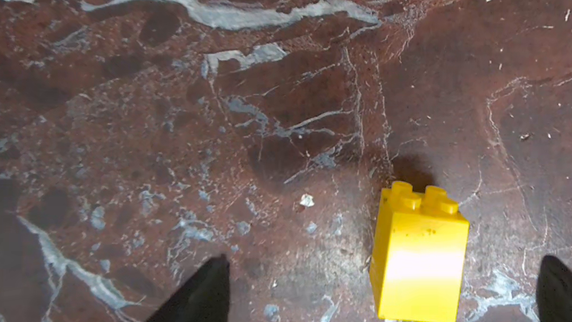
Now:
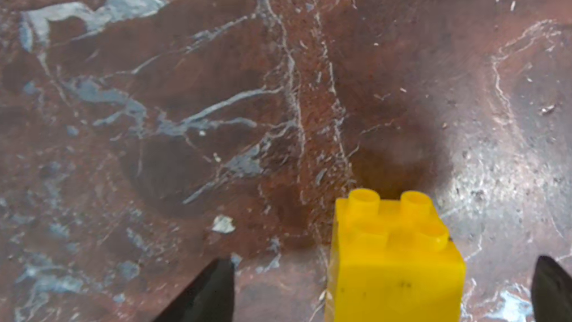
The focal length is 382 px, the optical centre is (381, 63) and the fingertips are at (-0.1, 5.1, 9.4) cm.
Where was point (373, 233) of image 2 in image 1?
[412, 199]
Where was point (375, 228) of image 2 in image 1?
[413, 197]
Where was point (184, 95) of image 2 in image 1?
[292, 111]
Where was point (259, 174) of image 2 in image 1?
[333, 167]
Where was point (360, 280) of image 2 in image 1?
[404, 225]
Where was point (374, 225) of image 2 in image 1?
[412, 196]
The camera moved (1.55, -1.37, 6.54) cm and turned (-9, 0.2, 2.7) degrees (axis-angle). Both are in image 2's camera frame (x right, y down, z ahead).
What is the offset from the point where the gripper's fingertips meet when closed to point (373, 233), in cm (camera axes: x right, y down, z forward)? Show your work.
Same point in image 1: (412, 199)
Lens distortion: small
Without the rotation = (412, 199) rotated by (9, -0.2, -2.7) degrees = (414, 133)
Parallax in y = 133 - 233 = -100 px
Pixels from centre = 133 - 63 = 70 px
Depth = (focal length × move down - pixels from centre × move ahead) / parallax = (382 × (-1.37) - 70 × 6.54) / (-100) = (-523.34 - 457.8) / (-100) = -981.14 / (-100) = 9.8 cm
Right of the camera ≈ -0.2 cm
Down from the camera ≈ 4.1 cm
From the fingertips = (right, down, depth) - fingertips = (-0.2, 4.1, 9.8) - (-0.1, 5.1, 9.4) = (-0.1, -1.0, 0.4) cm
Between the fingers? maybe
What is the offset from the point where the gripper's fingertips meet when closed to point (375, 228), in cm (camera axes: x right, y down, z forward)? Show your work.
Same point in image 1: (413, 197)
Lens distortion: small
Without the rotation = (413, 197) rotated by (9, -0.2, -2.7) degrees = (415, 131)
Parallax in y = 131 - 228 = -97 px
Pixels from centre = 131 - 63 = 68 px
Depth = (focal length × move down - pixels from centre × move ahead) / parallax = (382 × (-1.37) - 68 × 6.54) / (-97) = (-523.34 - 444.72) / (-97) = -968.06 / (-97) = 10.0 cm
Right of the camera ≈ -0.2 cm
Down from the camera ≈ 4.0 cm
From the fingertips = (right, down, depth) - fingertips = (-0.2, 4.0, 10.0) - (-0.1, 5.1, 9.4) = (-0.1, -1.1, 0.6) cm
Between the fingers? maybe
